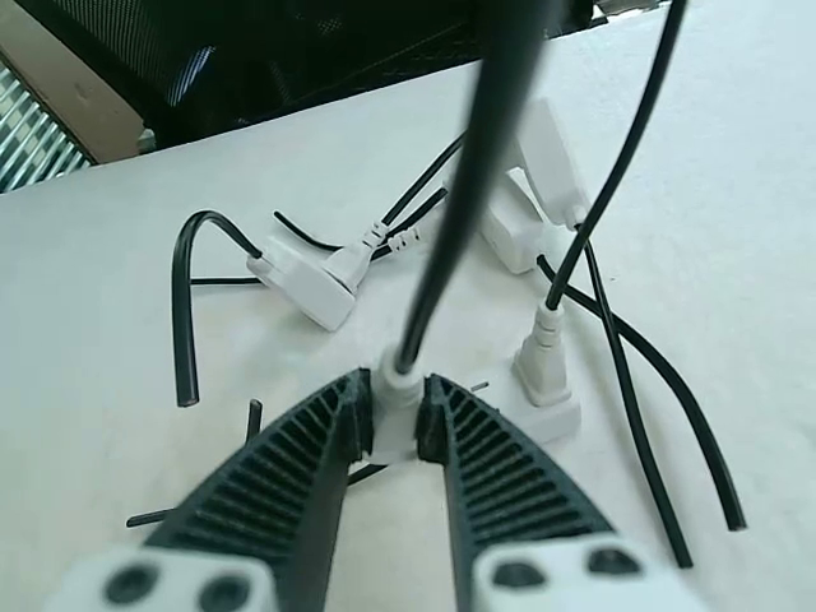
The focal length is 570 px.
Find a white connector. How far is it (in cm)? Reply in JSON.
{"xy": [398, 394], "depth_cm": 12.8}
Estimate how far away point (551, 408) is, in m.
0.211
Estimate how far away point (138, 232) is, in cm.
37.0
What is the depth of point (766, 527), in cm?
18.3
